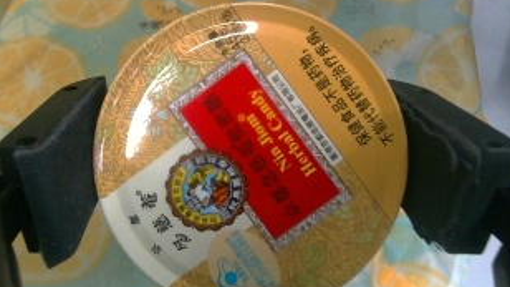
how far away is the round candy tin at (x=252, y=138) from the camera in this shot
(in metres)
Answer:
About 0.073 metres.
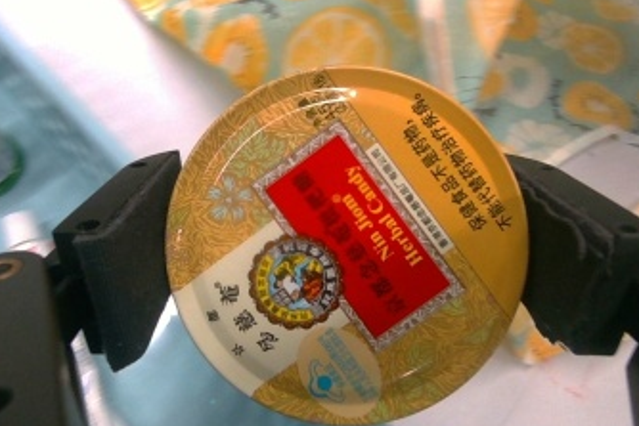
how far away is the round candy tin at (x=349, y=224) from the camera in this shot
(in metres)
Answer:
About 0.073 metres.
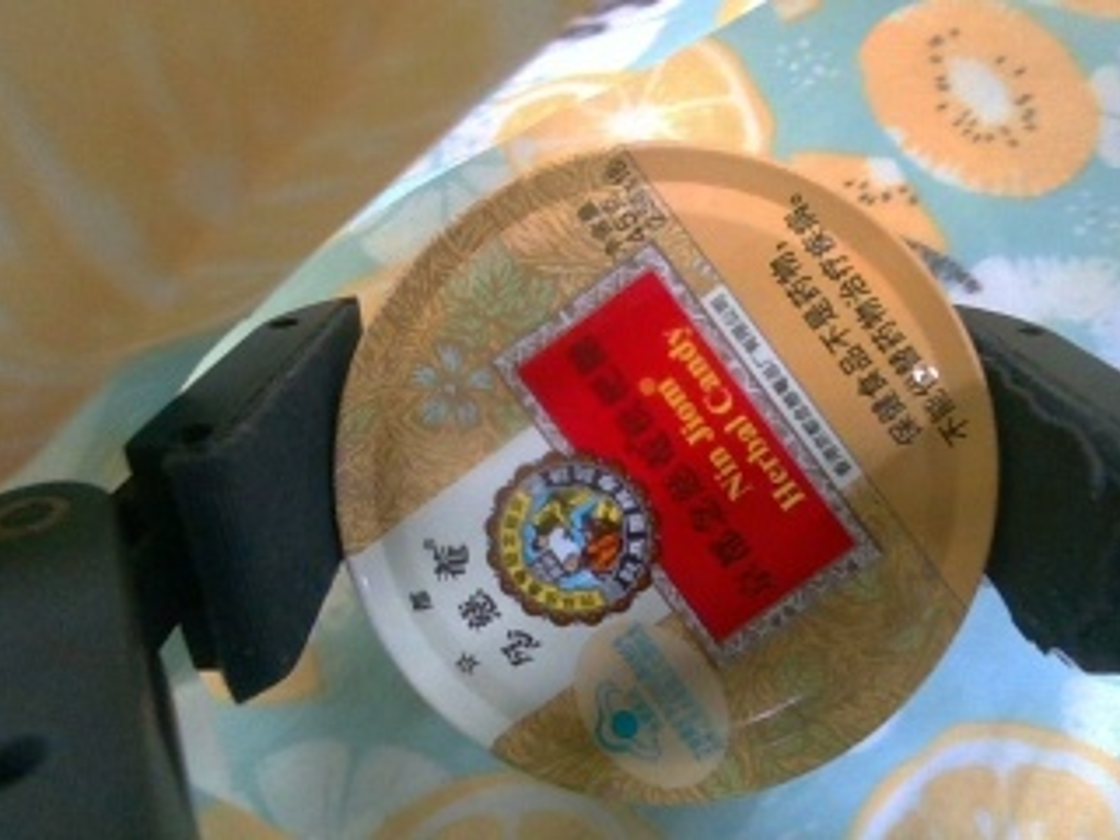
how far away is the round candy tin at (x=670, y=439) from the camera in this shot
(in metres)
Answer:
About 0.073 metres.
